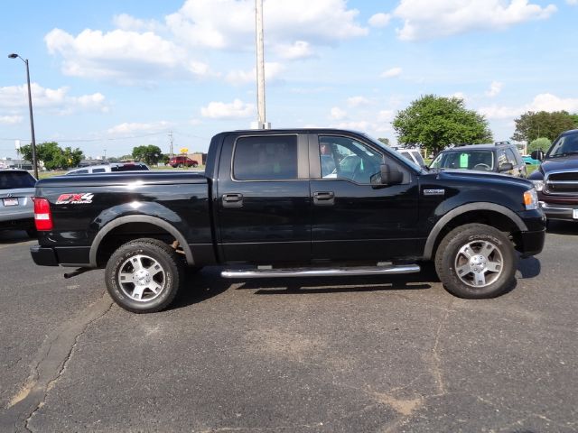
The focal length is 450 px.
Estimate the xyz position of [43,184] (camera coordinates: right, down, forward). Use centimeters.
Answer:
(-259, -34, 475)

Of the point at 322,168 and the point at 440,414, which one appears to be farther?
the point at 322,168

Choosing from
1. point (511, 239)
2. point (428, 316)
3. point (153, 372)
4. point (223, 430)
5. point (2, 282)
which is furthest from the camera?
point (2, 282)

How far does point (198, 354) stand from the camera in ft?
12.5

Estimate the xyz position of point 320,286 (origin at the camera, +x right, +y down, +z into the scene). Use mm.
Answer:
(382, 858, 5523)

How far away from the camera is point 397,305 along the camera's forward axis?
481 centimetres

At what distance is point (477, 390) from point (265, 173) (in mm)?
2875

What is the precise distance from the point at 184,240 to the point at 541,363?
342cm

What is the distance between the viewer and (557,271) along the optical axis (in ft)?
19.6

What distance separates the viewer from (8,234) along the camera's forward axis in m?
11.5

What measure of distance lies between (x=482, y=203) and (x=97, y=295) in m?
4.64

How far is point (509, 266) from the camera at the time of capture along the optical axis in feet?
15.8

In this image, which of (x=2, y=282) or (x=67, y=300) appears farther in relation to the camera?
(x=2, y=282)

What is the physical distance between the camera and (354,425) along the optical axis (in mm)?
2752

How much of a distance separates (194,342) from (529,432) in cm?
267

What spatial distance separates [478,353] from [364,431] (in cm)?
144

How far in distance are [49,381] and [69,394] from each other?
1.10 feet

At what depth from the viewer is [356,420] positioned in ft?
9.18

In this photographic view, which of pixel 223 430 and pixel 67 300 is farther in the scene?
pixel 67 300

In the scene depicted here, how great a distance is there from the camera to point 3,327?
180 inches

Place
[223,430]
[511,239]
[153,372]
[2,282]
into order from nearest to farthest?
[223,430], [153,372], [511,239], [2,282]

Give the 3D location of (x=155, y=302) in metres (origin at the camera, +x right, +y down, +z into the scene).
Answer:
(-1.42, 0.92, 4.82)

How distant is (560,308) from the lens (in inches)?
180
